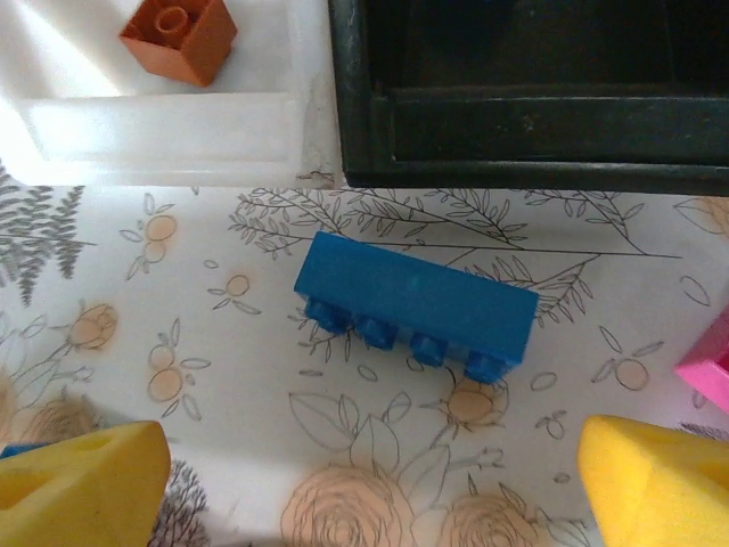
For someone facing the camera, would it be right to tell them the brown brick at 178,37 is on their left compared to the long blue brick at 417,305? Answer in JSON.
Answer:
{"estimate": "no"}
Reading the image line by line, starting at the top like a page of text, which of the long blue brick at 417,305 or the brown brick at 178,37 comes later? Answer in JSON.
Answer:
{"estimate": "the long blue brick"}
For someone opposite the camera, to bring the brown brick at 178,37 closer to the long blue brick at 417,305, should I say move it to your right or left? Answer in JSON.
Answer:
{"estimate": "left"}
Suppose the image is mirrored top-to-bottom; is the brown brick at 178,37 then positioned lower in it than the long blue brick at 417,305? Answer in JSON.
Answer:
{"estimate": "yes"}
